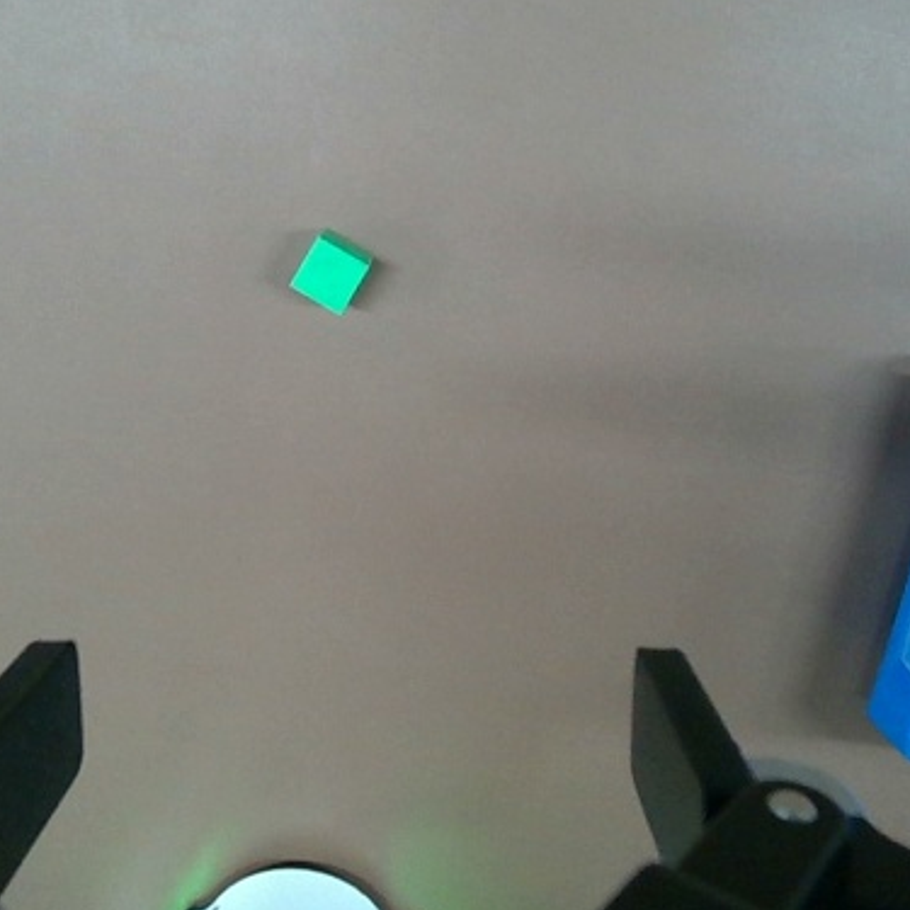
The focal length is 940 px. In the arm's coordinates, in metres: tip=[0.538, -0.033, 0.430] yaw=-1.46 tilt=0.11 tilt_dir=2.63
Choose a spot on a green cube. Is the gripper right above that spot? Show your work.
Green cube: pixel (338, 263)
Where the gripper would land: (443, 332)
Offset right in the image: about -0.060 m
Offset up in the image: about 0.046 m
Image right, in the arm's axes = (cos(yaw), sin(yaw)) = (cos(-1.46), sin(-1.46)) = (0.111, -0.994)
Image up, in the arm's axes = (-sin(yaw), cos(yaw)) = (0.994, 0.111)
Move = offset right * image right + offset up * image up = -0.060 * (0.111, -0.994) + 0.046 * (0.994, 0.111) = (0.039, 0.065) m
Target = tip + move = (0.538, -0.033) + (0.039, 0.065) = (0.577, 0.032) m
Distance to move = sqrt(0.039^2 + 0.065^2) = 0.076 m
Lined up (within 0.02 m)? 0.076 >= 0.02, so no
